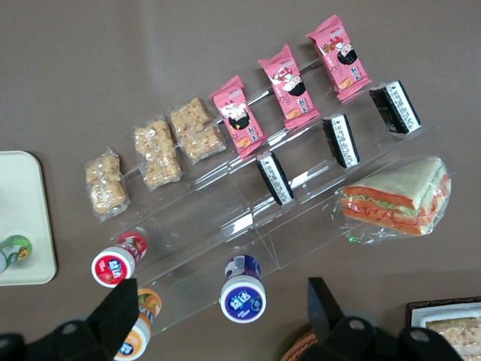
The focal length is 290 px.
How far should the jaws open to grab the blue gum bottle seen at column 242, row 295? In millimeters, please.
It measures about 53 millimeters.

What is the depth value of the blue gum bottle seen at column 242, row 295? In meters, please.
Somewhere near 0.340 meters.

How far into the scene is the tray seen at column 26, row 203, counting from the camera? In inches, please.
The depth is 21.9 inches.

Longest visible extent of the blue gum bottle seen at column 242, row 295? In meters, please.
Roughly 0.092 meters at its longest.

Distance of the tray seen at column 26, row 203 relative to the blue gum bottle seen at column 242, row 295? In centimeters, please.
Best guess: 47.9 centimeters.

